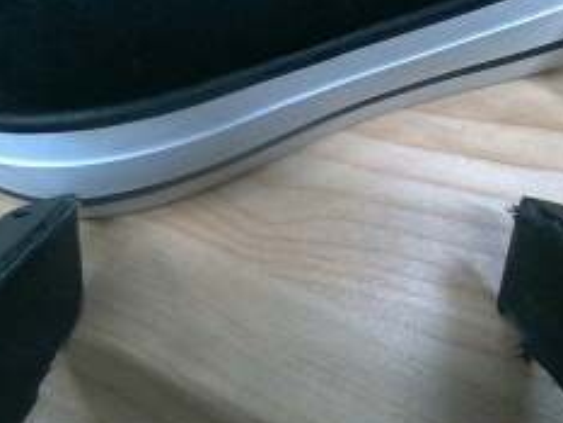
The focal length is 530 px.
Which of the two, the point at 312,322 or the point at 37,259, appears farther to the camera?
the point at 312,322

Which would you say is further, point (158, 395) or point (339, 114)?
point (339, 114)

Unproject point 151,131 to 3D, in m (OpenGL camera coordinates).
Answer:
(-0.022, 0.013, -0.087)

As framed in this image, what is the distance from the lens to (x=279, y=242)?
10.9 centimetres

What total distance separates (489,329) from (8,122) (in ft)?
0.309

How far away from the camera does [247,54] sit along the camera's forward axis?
87 millimetres

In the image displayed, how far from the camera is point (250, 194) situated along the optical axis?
0.114 m

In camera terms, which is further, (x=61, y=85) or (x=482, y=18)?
(x=482, y=18)

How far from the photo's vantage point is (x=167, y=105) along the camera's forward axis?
85 mm

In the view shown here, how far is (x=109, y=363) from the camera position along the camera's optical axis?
0.315 feet

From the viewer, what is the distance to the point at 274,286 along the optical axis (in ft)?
0.344

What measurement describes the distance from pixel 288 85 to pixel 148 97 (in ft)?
0.084

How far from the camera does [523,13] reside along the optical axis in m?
0.106

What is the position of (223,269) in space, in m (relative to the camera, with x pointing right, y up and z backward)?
(-0.012, -0.012, -0.106)

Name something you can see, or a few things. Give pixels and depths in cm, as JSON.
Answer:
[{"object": "canvas sneaker", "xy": [211, 22], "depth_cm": 8.0}]

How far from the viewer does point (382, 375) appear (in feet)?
0.324

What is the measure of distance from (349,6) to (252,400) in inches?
2.80

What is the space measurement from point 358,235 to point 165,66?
0.053 m
